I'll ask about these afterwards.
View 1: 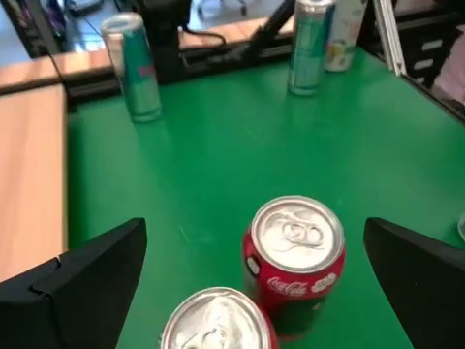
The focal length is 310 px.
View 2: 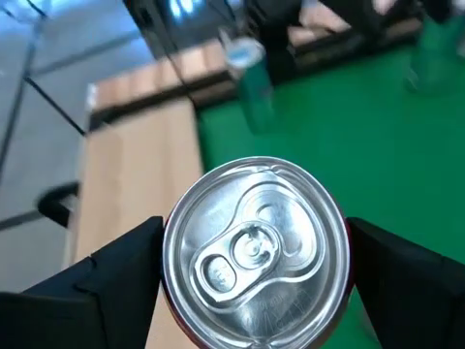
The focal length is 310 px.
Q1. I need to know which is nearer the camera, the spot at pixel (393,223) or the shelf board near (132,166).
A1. The spot at pixel (393,223)

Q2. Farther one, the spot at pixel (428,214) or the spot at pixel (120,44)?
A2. The spot at pixel (120,44)

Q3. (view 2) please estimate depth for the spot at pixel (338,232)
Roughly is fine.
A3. Approximately 9 cm

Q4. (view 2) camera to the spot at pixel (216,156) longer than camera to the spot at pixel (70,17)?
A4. No

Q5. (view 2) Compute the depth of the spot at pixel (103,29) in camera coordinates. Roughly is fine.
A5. Approximately 239 cm

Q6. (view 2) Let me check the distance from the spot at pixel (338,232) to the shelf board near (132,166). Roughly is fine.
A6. Approximately 43 cm

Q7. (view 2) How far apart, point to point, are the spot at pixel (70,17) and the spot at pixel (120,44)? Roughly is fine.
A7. Approximately 84 cm

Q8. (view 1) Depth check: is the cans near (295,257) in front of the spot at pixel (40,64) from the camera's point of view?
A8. Yes

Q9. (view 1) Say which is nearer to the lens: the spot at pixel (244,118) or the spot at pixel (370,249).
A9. The spot at pixel (370,249)

